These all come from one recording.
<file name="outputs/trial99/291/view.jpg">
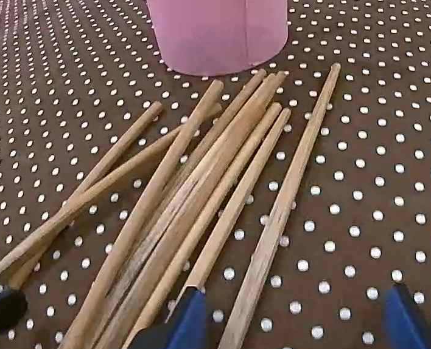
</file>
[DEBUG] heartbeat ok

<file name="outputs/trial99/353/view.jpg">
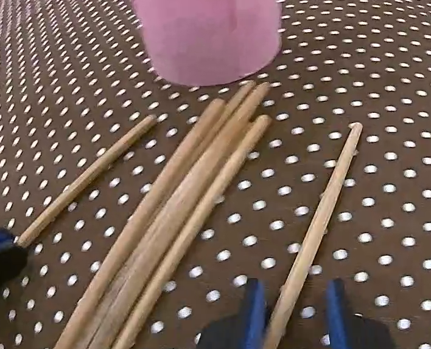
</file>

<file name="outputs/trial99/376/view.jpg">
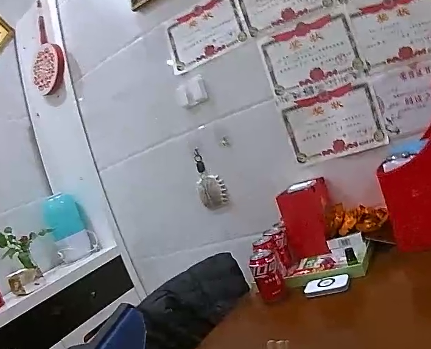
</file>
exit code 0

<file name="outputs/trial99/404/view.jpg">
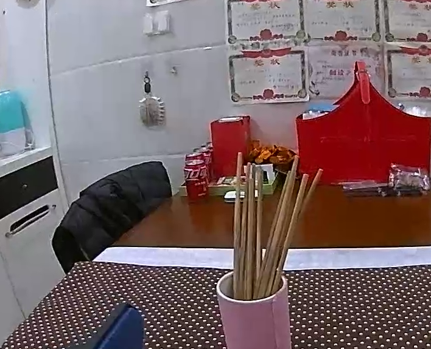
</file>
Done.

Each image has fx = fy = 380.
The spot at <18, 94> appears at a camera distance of 155.8 cm.
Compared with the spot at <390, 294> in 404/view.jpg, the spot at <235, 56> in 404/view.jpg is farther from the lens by 77.3 cm.
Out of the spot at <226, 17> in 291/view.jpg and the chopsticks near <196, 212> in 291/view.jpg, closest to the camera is the chopsticks near <196, 212> in 291/view.jpg.
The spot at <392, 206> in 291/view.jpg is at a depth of 13.5 cm.
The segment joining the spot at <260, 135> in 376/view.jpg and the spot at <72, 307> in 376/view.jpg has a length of 90.1 cm.
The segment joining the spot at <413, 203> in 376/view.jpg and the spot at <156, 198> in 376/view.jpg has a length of 91.2 cm.
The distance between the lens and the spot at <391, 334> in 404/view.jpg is 41.8 cm.
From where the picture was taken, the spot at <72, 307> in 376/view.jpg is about 124.7 cm away.
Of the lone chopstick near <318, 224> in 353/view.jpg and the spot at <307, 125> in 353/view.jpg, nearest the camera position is the lone chopstick near <318, 224> in 353/view.jpg.
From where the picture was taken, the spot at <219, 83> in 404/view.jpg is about 132.3 cm away.
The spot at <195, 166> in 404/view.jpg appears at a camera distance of 107.1 cm.
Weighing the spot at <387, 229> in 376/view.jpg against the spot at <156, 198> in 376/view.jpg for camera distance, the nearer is the spot at <387, 229> in 376/view.jpg.
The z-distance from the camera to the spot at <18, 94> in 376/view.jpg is 161.7 cm.
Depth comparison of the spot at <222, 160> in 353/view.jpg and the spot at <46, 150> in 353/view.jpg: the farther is the spot at <46, 150> in 353/view.jpg.
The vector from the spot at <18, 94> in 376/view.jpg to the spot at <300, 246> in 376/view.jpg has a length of 147.6 cm.
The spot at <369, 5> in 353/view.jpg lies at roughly 23.1 cm from the camera.
